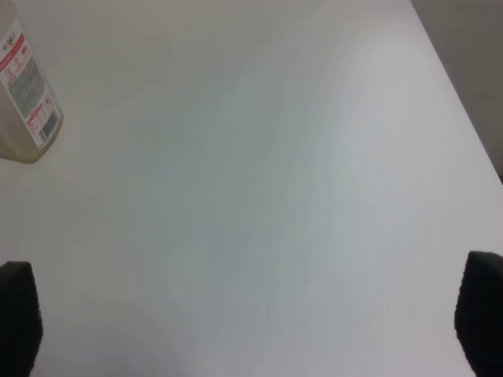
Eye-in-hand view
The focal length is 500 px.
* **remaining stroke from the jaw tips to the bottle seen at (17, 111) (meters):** 0.279
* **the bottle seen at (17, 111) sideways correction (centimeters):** left 17.1
